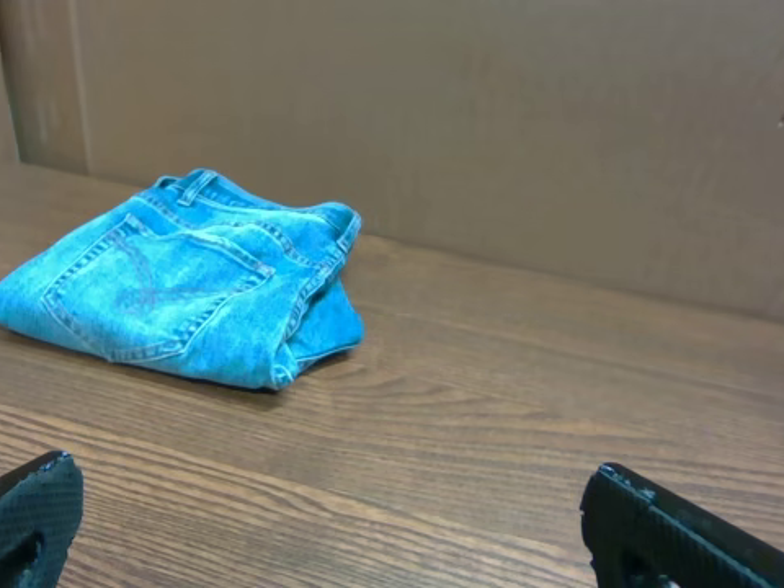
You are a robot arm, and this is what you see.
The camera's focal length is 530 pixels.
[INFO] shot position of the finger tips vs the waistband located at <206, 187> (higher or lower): lower
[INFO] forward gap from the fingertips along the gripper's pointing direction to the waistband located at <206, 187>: 42.4 cm
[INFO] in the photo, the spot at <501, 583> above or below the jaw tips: below
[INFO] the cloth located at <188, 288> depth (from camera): 39.0 cm
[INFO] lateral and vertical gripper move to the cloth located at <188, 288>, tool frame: 10.9 cm left, then 9.5 cm down
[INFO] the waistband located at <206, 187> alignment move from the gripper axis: 12.4 cm left, then 5.7 cm down
